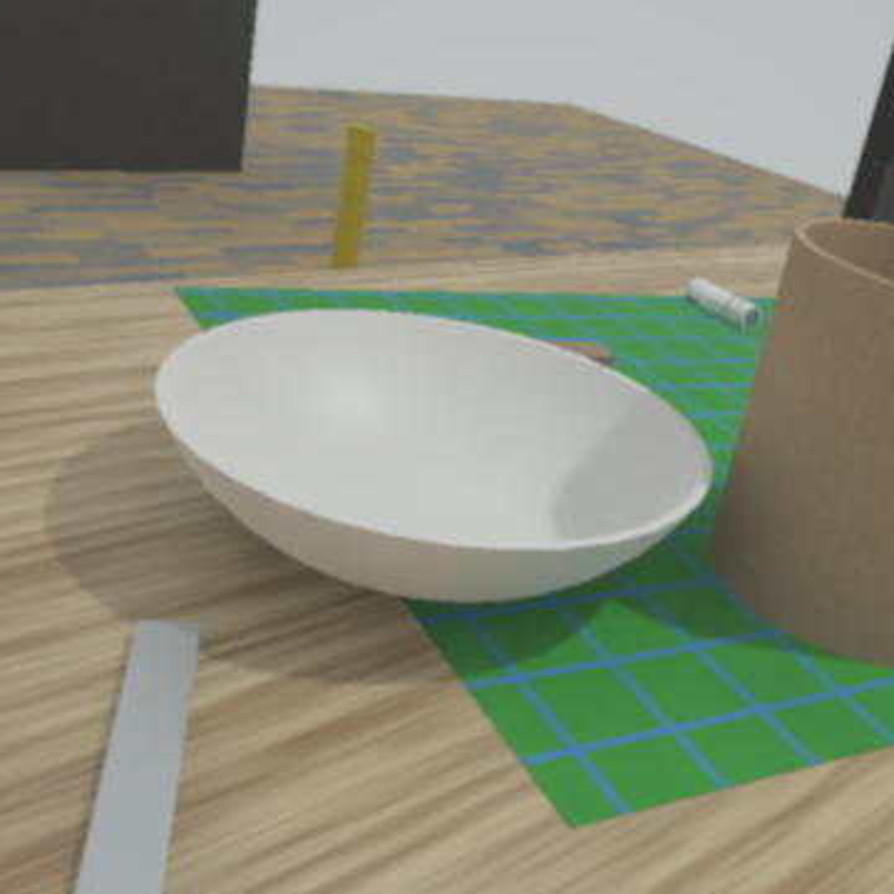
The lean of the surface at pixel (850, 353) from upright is 0°.
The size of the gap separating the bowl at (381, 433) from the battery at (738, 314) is 248 mm.
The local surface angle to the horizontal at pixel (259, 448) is 38°.
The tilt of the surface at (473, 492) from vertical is 89°.
